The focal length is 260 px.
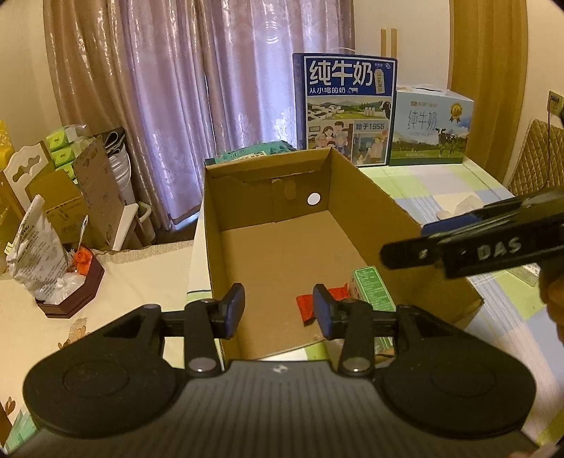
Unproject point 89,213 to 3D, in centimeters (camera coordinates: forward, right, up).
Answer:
(77.8, -70.3, 4.2)

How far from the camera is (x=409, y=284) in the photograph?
273 millimetres

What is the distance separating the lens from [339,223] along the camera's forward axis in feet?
1.487

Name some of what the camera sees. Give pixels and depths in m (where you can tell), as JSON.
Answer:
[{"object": "red snack packet", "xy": [305, 305]}, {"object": "open cardboard box", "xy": [373, 197], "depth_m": 0.322}, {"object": "green carton", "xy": [373, 287], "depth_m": 0.276}]

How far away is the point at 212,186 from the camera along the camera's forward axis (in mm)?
395

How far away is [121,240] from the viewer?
96.6 cm

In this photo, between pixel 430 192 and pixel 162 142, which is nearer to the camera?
pixel 430 192

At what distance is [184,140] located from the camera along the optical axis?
142.8 cm

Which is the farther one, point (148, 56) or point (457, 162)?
point (148, 56)

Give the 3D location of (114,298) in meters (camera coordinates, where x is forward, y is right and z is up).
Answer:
(0.664, -0.507, -0.226)

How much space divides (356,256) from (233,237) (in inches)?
8.01

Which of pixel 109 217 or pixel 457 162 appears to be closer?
pixel 457 162

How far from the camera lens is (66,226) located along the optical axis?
2.467 ft

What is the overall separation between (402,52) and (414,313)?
111.1cm

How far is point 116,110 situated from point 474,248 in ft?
5.324

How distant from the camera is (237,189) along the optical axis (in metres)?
0.409

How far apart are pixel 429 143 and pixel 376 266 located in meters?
0.449

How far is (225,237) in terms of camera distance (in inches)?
17.30
